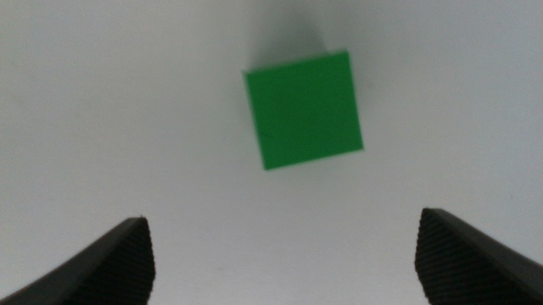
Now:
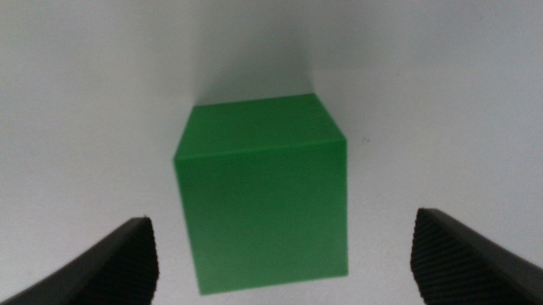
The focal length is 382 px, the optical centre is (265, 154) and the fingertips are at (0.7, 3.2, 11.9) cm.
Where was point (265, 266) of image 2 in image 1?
[306, 145]
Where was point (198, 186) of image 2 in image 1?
[261, 93]
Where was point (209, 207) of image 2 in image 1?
[268, 106]
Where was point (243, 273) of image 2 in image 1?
[292, 151]
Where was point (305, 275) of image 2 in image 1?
[334, 150]
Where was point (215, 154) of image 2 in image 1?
[269, 70]
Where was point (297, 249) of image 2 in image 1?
[326, 130]
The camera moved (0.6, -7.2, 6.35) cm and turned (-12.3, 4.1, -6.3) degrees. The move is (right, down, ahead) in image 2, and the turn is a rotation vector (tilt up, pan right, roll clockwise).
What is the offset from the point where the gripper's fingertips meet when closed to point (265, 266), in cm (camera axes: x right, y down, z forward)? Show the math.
In image 1: (306, 145)
Lens distortion: small
Corrected for the turn = (306, 145) rotated by (12.3, -4.1, 6.3) degrees = (285, 65)
Shift in y = 65 - 266 = -201 px
Pixels from centre = 65 - 154 = -89 px
Depth = (focal length · move down - pixels from centre · move ahead) / shift = (382 · (-7.2) - (-89) · 6.35) / (-201) = (-2750.4 - (-565.15)) / (-201) = -2185.25 / (-201) = 10.9 cm
Right of the camera = (x - centre x) · depth / focal length = (265 - 265) · 10.9 / 382 = 0.0 cm
Down from the camera = (y - centre y) · depth / focal length = (266 - 154) · 10.9 / 382 = 3.2 cm
From the fingertips = (right, down, depth) - fingertips = (0.0, 3.2, 10.9) - (0.7, 3.2, 11.9) = (-0.7, 0.0, -1.0) cm
Is that point where the fingertips would close? yes
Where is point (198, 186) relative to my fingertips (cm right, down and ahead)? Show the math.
In image 1: (261, 93)
Lens distortion: small
Corrected for the turn = (261, 93) rotated by (12.3, -4.1, 6.3) degrees = (244, 3)
Shift in y = 3 - 186 = -183 px
Pixels from centre = 3 - 154 = -151 px
Depth = (focal length · move down - pixels from centre · move ahead) / shift = (382 · (-7.2) - (-151) · 6.35) / (-183) = (-2750.4 - (-958.85)) / (-183) = -1791.55 / (-183) = 9.8 cm
Right of the camera = (x - centre x) · depth / focal length = (198 - 265) · 9.8 / 382 = -1.7 cm
Down from the camera = (y - centre y) · depth / focal length = (186 - 154) · 9.8 / 382 = 0.8 cm
From the fingertips = (right, down, depth) - fingertips = (-1.7, 0.8, 9.8) - (0.7, 3.2, 11.9) = (-2.4, -2.4, -2.1) cm
Is that point where the fingertips would close? no
